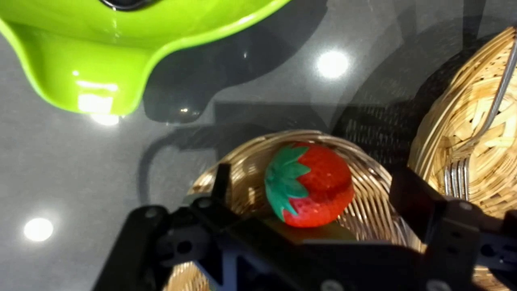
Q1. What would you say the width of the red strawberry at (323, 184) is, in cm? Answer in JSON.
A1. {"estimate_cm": 4.5}

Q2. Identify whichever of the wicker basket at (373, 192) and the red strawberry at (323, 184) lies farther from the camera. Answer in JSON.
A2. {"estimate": "wicker basket"}

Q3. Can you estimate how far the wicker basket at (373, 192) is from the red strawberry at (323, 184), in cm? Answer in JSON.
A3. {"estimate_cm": 5.7}

